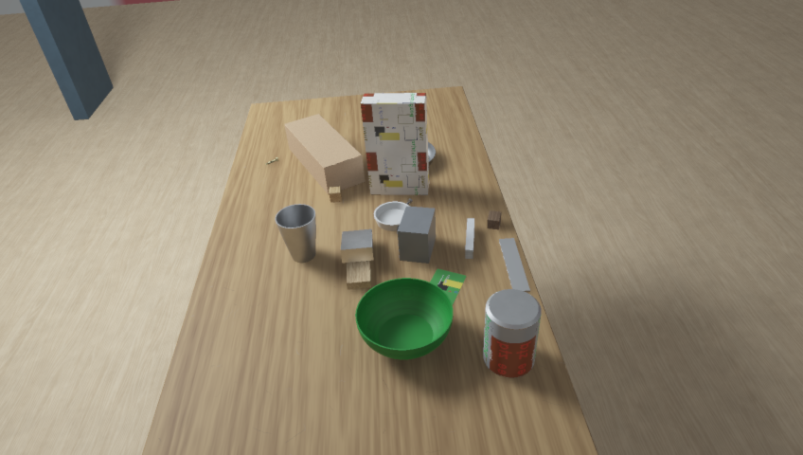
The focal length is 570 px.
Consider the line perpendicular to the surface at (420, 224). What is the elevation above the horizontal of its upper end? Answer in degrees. Around 90°.
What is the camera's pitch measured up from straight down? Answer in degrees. Around 52°.
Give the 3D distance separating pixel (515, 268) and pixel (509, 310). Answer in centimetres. Around 22.8cm.
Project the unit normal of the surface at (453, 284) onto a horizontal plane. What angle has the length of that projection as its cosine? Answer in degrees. Around 90°.
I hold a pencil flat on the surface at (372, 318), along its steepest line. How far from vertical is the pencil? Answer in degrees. Around 42°.
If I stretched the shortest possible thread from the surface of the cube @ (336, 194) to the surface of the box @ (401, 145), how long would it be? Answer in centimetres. Around 6.0cm.
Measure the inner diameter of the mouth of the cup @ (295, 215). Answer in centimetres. Around 6.7cm.
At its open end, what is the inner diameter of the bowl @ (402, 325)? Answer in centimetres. Around 14.1cm.
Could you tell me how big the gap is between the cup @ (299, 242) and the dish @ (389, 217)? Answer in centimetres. Around 12.4cm.
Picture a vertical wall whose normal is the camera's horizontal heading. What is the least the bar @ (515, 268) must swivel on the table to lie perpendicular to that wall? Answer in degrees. Around 0°.
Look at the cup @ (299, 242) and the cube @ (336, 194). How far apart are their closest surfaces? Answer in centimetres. Around 13.8cm.
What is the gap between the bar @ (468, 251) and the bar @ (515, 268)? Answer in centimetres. Around 4.6cm.
